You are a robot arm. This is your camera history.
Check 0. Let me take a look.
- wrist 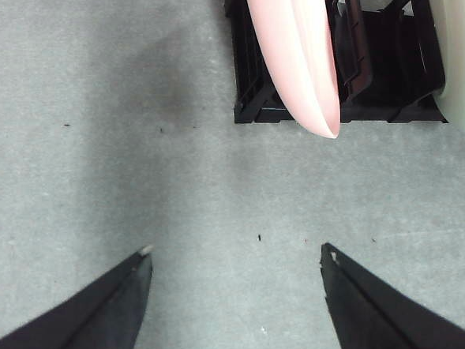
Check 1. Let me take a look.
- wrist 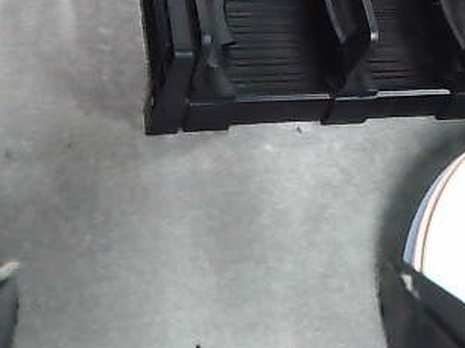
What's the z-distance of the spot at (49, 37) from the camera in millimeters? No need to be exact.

About 343 mm

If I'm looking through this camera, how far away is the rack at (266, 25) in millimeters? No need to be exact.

About 371 mm

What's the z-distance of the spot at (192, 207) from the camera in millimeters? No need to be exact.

About 331 mm

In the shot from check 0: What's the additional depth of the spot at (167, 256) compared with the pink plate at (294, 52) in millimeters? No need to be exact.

About 98 mm

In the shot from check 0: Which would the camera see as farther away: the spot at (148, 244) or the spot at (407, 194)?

The spot at (407, 194)

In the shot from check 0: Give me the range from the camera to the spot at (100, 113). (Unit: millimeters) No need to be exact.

About 297 mm

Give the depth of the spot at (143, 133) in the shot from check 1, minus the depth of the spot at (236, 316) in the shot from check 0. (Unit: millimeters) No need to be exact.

47 mm

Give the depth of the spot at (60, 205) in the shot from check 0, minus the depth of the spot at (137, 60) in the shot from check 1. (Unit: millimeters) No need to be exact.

-74 mm

